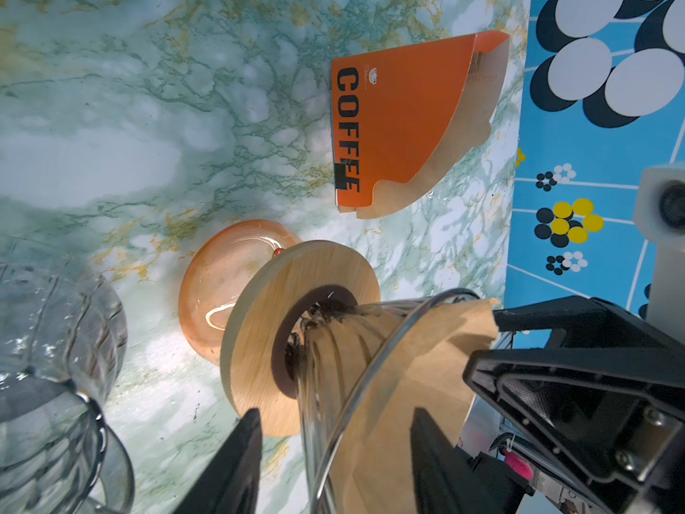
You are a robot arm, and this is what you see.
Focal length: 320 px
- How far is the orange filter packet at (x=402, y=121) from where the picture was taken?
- 218 mm
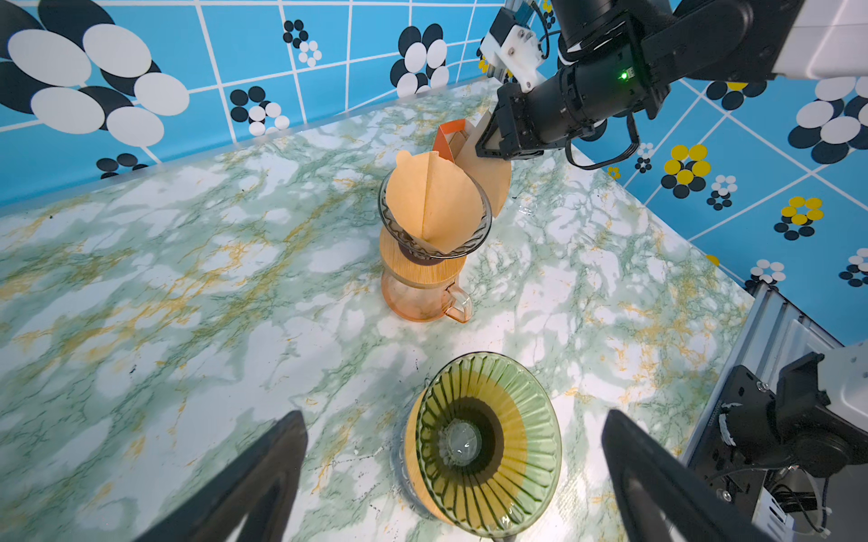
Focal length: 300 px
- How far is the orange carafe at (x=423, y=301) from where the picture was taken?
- 369 mm
